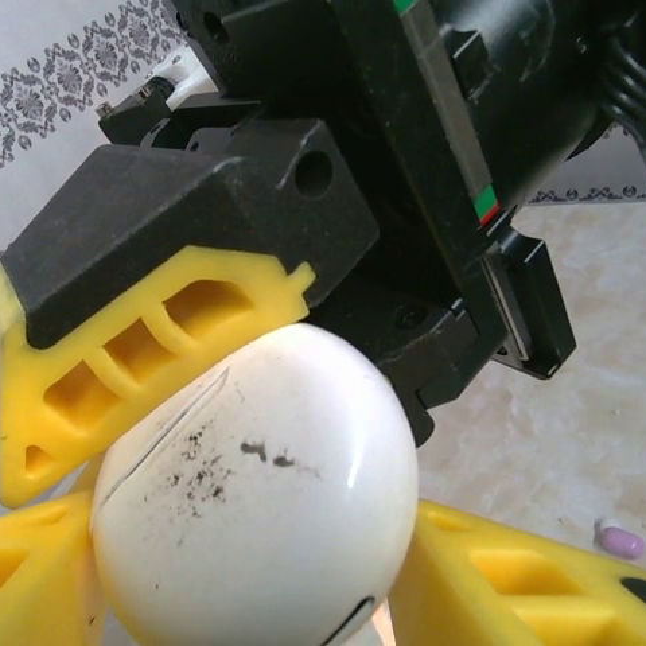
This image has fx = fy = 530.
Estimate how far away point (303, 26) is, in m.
0.065
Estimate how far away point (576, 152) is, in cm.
10.4
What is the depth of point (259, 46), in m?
0.075
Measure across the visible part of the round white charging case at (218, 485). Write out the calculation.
True size ≈ 4.6 cm
Endpoints: (96, 485), (417, 485)
Size in the image = 417 − 96 = 321 px
